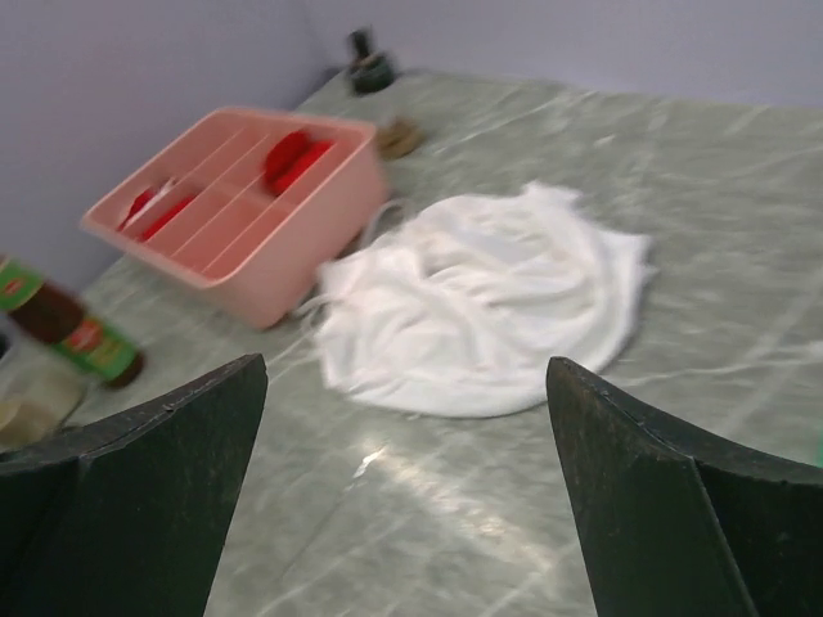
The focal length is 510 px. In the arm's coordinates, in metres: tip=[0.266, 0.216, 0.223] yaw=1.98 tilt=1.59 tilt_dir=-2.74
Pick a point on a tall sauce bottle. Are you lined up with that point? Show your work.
Tall sauce bottle: at (46, 314)
Spot straight below the gripper: (522, 558)
Offset right in the image ≈ -0.377 m
Offset up in the image ≈ 0.198 m
Image right, in the arm's axes = (cos(yaw), sin(yaw)) = (cos(1.98), sin(1.98)) = (-0.398, 0.917)
Image up, in the arm's axes = (-sin(yaw), cos(yaw)) = (-0.917, -0.398)
Move = offset right × image right + offset up × image up = -0.377 × (-0.398, 0.917) + 0.198 × (-0.917, -0.398) = (-0.032, -0.425) m
New position = tip + move = (0.266, 0.216) + (-0.032, -0.425) = (0.234, -0.209) m
Distance to move = √((-0.032)² + (-0.425)²) = 0.426 m
Lined up (within 0.02 m)? 0.426 ≥ 0.02, so no
